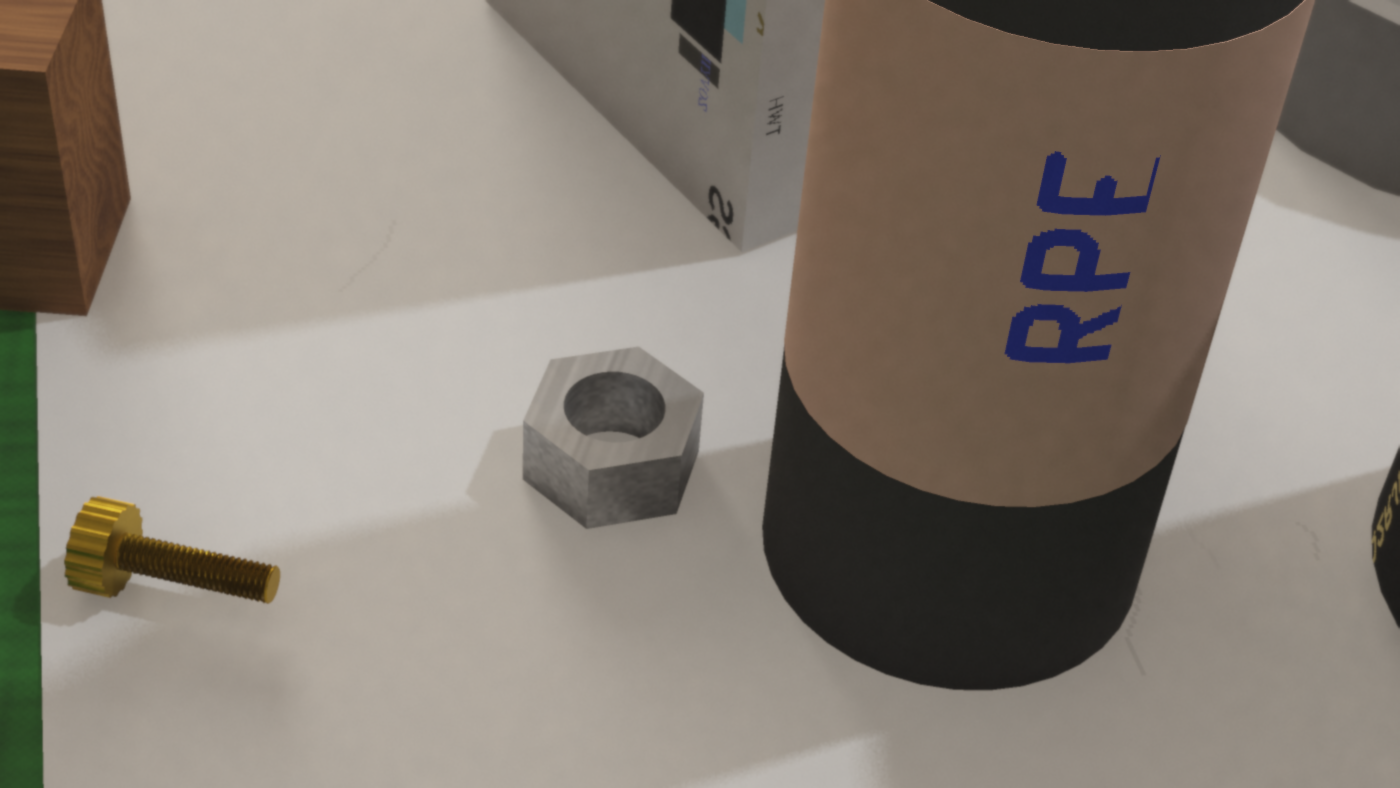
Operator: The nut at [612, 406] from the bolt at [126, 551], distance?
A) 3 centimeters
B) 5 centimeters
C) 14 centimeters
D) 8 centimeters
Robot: D)
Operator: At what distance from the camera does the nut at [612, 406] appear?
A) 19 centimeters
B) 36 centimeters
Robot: B)
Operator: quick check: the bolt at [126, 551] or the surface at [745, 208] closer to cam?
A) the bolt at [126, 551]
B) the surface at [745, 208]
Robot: A)
